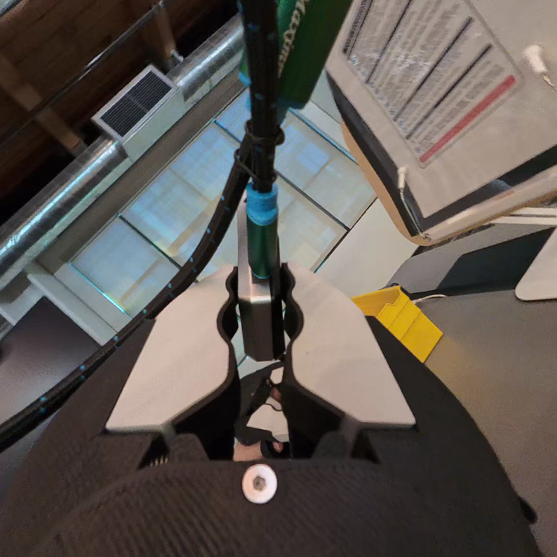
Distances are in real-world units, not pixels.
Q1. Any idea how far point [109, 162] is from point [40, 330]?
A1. 158.6 centimetres

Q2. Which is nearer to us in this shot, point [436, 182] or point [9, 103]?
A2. point [436, 182]

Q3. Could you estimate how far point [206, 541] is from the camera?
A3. 4.3 centimetres

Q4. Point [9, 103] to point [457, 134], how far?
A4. 313.0 centimetres

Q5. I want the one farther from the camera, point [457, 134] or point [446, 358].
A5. point [446, 358]

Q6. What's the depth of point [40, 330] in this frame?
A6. 139.2 centimetres

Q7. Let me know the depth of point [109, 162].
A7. 236.5 centimetres

